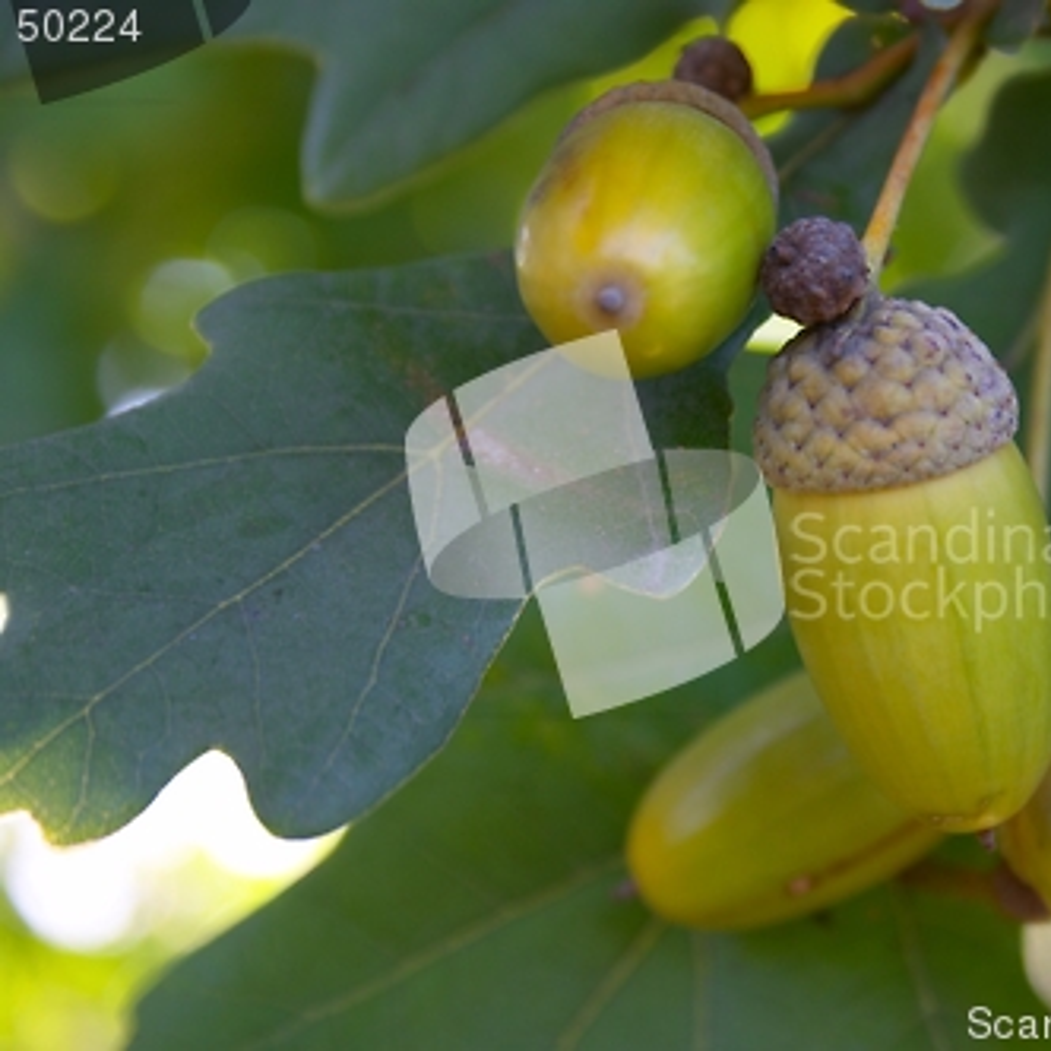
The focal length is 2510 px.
What's the span of the small acorn at x=913, y=552 along its longest direction? Roughly is fine. Spell it out.
three centimetres
Determine whether the acorn cap at x=881, y=400 is narrower than 3.5 centimetres.
yes
Does the small acorn at x=913, y=552 stretch wider than 4 centimetres?
no
